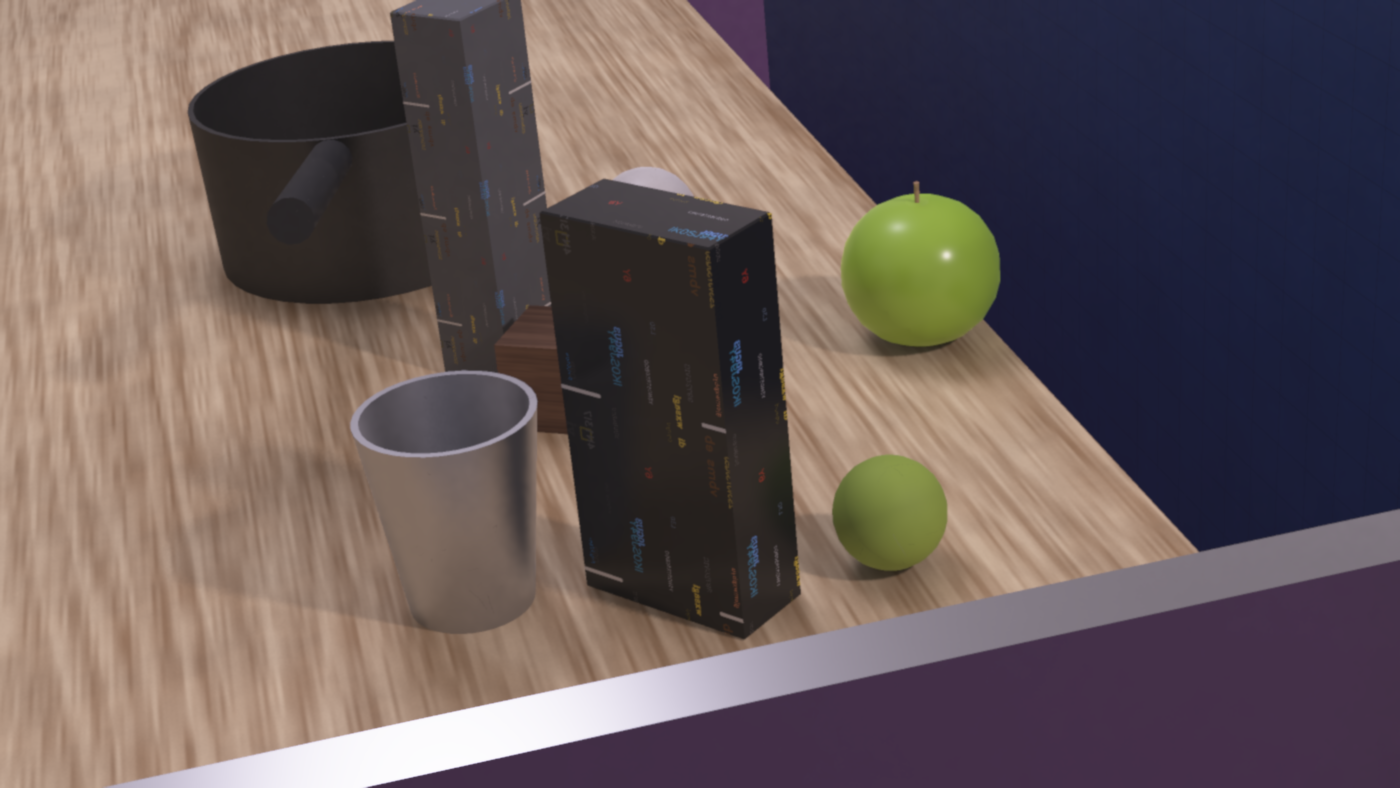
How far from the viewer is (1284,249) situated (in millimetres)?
1472

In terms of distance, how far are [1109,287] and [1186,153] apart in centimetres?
21.4

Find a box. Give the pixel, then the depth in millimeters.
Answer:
(474,168), 1036 millimeters

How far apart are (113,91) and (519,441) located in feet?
2.740

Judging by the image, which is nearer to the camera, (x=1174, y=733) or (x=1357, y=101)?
(x=1174, y=733)

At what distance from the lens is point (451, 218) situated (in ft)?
3.471

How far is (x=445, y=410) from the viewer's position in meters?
0.907

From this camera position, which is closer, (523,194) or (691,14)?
(523,194)

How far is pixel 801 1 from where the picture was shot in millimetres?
2554

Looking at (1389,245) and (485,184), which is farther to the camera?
(1389,245)

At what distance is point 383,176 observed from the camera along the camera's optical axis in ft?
3.841

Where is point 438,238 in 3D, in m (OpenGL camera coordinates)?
(-0.127, 0.076, -1.069)

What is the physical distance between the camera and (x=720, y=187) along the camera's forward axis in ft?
4.282

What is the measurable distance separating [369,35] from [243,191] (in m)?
0.489

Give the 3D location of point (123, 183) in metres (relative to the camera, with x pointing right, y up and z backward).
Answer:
(-0.368, 0.134, -1.401)

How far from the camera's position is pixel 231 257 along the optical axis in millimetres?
1223

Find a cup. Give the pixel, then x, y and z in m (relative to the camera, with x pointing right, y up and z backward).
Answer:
(456, 496), at (-0.094, -0.040, -0.850)

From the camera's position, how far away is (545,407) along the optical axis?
3.392 feet

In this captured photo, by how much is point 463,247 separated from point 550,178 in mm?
289
